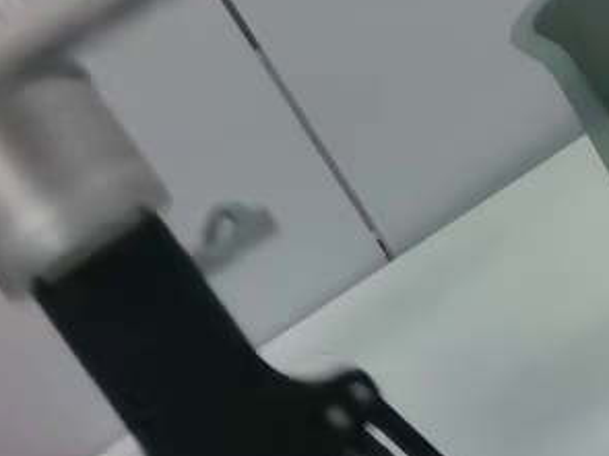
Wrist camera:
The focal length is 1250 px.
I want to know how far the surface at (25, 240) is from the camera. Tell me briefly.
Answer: The surface at (25, 240) is at a depth of 372 millimetres.
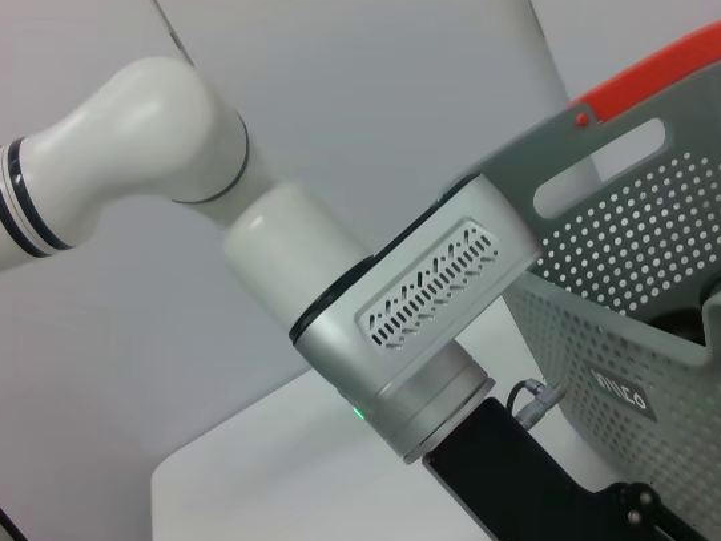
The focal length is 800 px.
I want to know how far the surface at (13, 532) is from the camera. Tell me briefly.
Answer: The surface at (13, 532) is at a depth of 821 millimetres.
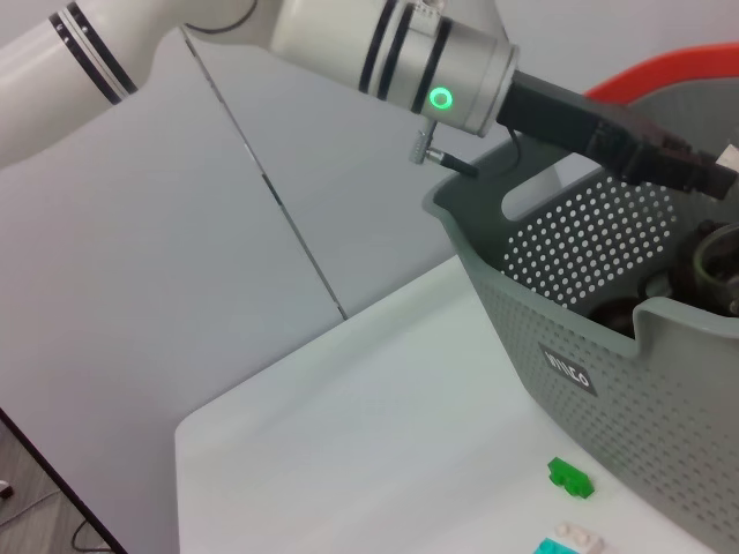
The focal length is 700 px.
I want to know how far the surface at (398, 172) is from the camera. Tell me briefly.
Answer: The surface at (398, 172) is at a depth of 854 millimetres.
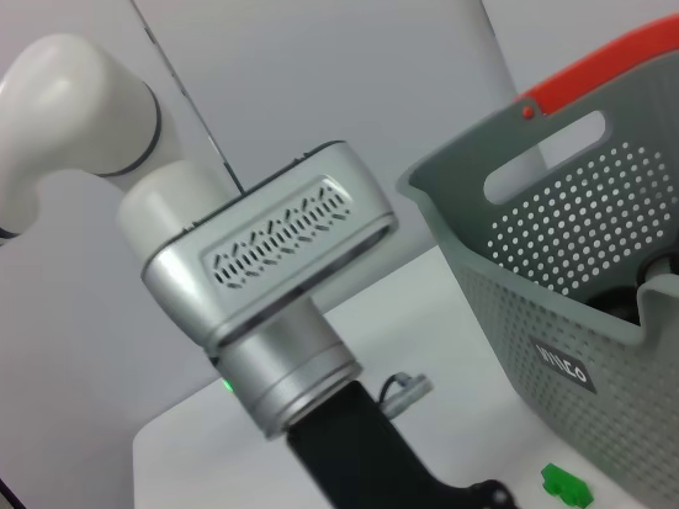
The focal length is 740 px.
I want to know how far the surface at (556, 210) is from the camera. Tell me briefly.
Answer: The surface at (556, 210) is at a depth of 583 millimetres.
